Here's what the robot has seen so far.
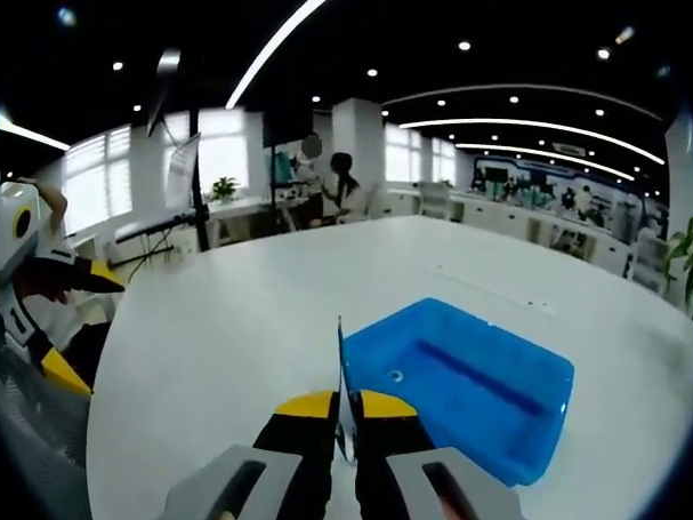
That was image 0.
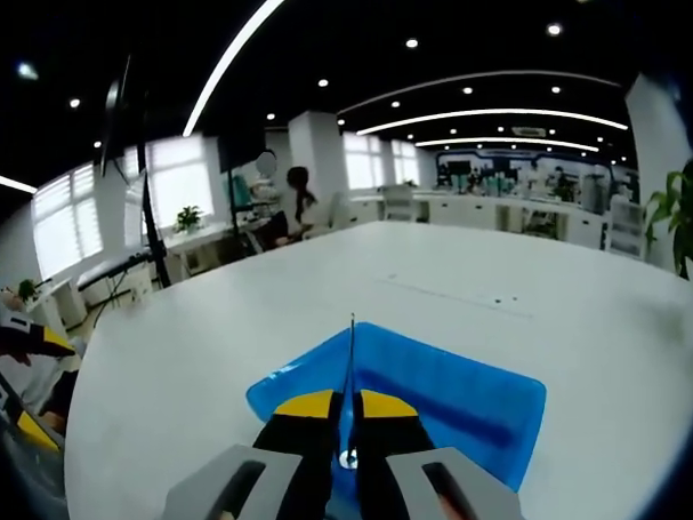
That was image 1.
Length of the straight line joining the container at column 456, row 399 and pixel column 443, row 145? It's about 645.3 cm.
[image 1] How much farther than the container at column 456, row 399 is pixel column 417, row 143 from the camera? Around 550.3 cm deeper.
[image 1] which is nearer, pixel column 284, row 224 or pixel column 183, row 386 Should be pixel column 183, row 386.
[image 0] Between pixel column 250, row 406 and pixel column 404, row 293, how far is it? The distance is about 27.1 cm.
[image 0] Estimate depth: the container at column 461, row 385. Looks like 17.7 cm.
